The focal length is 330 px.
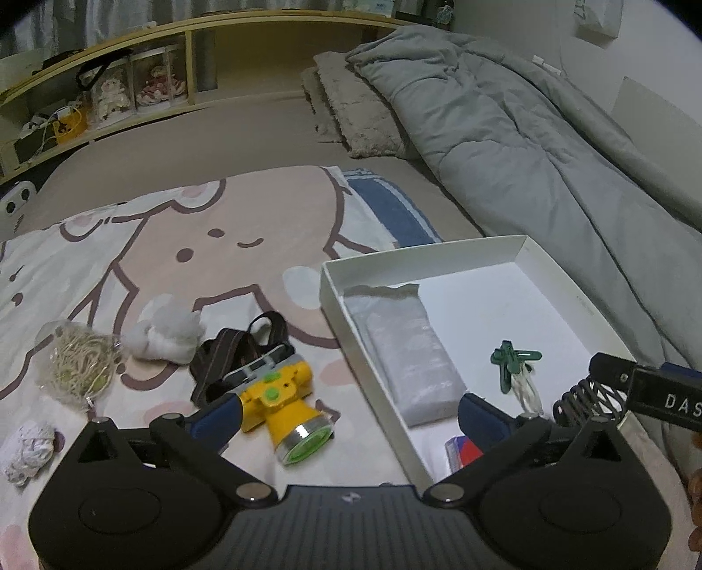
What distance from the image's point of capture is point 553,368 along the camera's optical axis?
12.83 inches

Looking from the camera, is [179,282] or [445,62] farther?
[445,62]

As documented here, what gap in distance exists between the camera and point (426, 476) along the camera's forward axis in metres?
0.203

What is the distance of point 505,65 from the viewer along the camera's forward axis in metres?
0.569

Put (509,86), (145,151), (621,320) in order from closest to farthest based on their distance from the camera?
(621,320) → (509,86) → (145,151)

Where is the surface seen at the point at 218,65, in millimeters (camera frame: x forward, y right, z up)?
(841, -474, 917)

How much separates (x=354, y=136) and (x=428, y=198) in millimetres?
227

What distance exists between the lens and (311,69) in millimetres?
790

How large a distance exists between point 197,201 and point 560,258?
0.532m

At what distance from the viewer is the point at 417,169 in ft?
2.124

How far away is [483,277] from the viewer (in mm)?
406

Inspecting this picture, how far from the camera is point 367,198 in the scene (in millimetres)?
478

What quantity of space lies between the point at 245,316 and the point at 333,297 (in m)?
0.104

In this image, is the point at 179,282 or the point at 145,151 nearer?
the point at 179,282

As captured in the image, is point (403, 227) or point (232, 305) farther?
point (403, 227)

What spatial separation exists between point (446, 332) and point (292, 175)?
34.6 centimetres

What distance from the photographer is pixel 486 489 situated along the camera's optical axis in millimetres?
62

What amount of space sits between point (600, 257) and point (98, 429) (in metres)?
0.504

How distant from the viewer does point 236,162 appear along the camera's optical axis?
22.35 inches

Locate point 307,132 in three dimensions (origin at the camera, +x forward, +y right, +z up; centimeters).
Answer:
(70.3, -10.4, 45.8)

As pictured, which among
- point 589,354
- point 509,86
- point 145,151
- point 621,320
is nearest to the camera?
point 621,320

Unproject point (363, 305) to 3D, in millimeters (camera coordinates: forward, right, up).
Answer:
(323, 13, 14)

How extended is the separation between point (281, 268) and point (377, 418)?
0.673 ft
